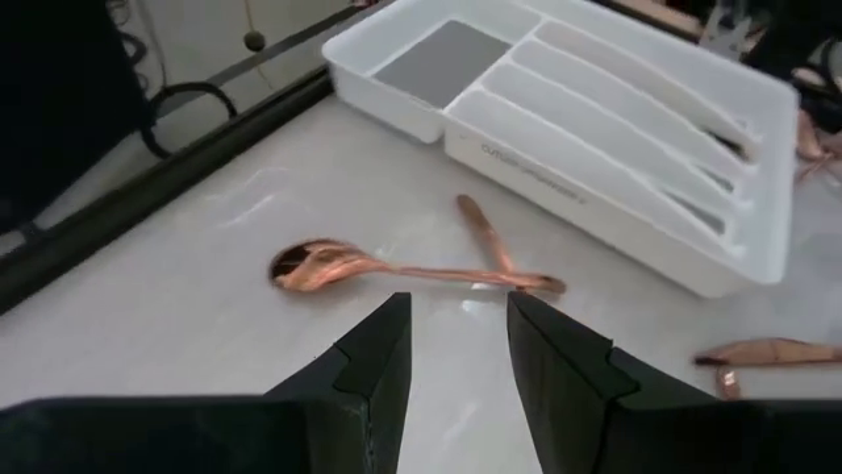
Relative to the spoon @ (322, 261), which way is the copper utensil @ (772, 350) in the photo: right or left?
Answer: right
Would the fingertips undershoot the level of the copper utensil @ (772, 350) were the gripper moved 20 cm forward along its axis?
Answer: no
